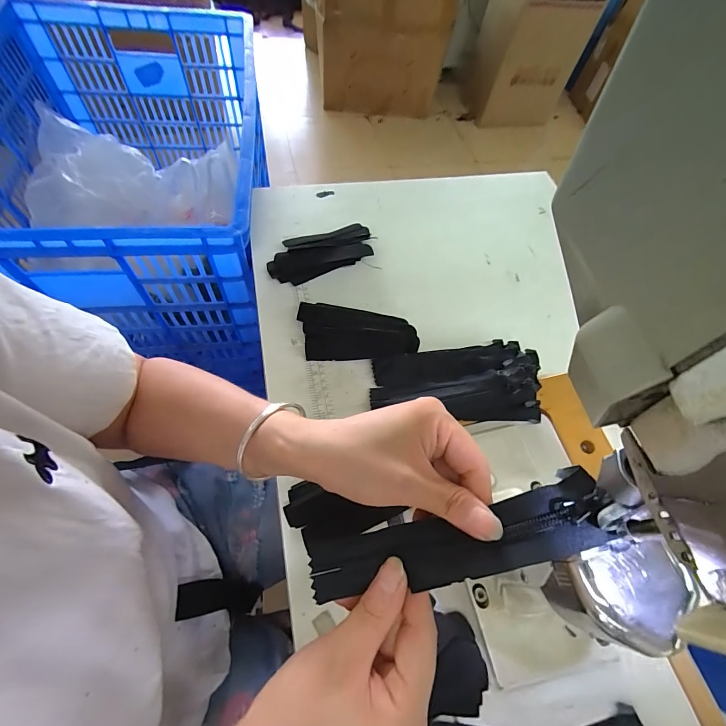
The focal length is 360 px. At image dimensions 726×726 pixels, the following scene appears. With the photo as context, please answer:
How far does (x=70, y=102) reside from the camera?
81.1 centimetres

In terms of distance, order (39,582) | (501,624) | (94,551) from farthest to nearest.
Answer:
(501,624), (94,551), (39,582)

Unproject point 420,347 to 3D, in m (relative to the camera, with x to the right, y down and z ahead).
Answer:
(0.069, -0.018, 0.431)

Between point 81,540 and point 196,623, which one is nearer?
point 81,540

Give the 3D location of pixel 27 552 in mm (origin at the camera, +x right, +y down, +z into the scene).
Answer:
(-177, 100, 189)

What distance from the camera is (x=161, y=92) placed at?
0.818m

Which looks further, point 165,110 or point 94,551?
point 165,110

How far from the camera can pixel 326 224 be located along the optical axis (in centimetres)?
52.4

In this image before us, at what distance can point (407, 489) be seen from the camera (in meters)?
0.203

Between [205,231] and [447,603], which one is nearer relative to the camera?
[447,603]

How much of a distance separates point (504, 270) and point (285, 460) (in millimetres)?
431

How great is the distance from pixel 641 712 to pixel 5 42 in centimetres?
134.1

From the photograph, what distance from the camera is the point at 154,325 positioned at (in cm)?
61.1

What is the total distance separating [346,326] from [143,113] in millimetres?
857

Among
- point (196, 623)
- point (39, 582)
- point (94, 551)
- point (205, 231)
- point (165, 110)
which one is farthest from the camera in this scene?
point (165, 110)

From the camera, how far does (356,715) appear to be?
0.549ft

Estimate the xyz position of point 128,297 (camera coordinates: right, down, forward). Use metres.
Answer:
(-0.350, -0.098, 0.537)

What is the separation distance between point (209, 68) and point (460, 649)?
1.068 meters

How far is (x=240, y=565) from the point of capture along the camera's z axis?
476mm

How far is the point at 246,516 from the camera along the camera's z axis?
1.578 feet

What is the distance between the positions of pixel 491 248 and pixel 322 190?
0.275 metres

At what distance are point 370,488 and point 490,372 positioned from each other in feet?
0.820

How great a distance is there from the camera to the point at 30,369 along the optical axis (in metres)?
0.213
